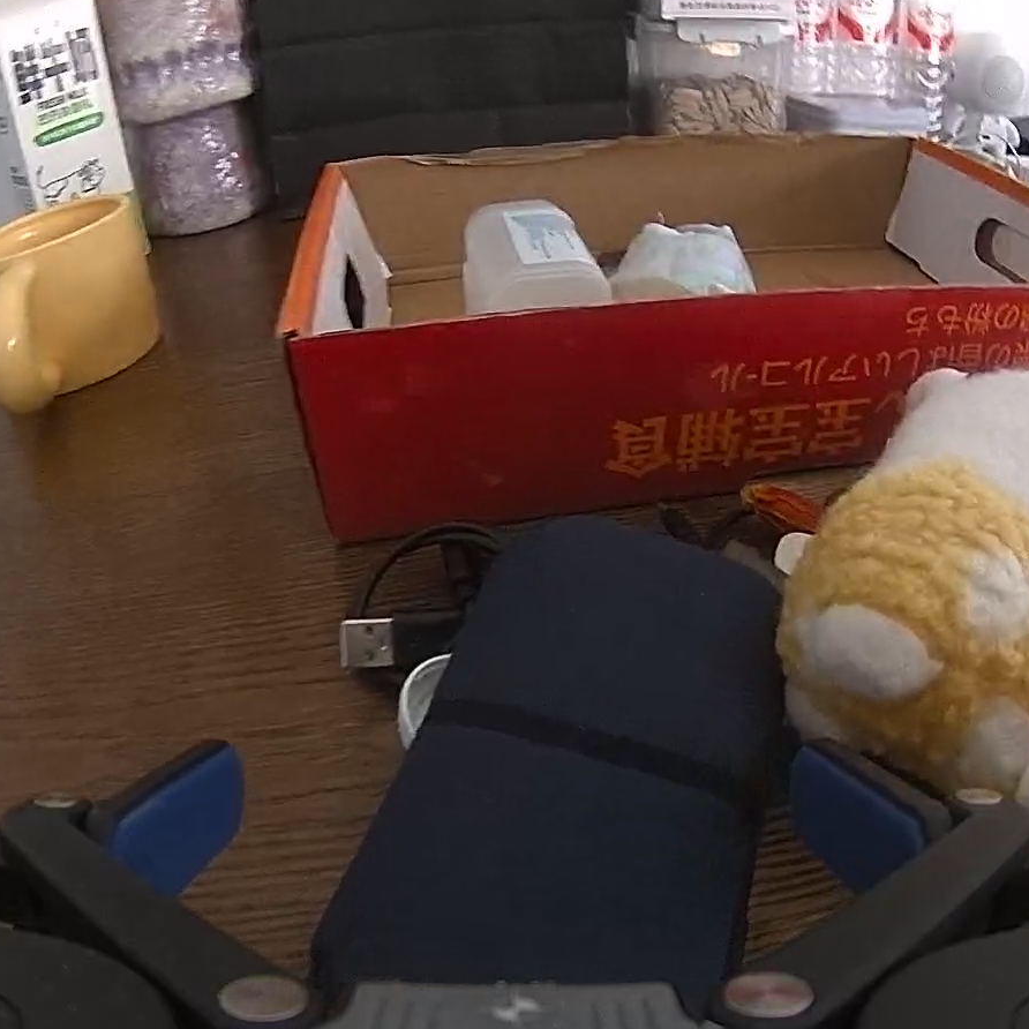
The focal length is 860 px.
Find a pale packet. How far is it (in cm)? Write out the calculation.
Location: (686, 262)
Endpoints: (619, 263), (744, 255)
Span in pixels = sqrt((744 - 619)^2 + (263 - 255)^2) = 125 px
Physical span: about 4.6 cm
Depth = focal length * physical span / span in pixels = 860 * 4.6 / 125 = 31.6 cm
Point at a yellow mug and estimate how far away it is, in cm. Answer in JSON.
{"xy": [64, 302], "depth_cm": 34.9}
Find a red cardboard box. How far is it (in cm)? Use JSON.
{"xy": [640, 412], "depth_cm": 24.5}
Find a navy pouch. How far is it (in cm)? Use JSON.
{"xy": [583, 758], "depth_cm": 15.4}
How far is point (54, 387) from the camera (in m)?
0.352
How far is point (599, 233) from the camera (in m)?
0.437
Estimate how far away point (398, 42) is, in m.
0.516
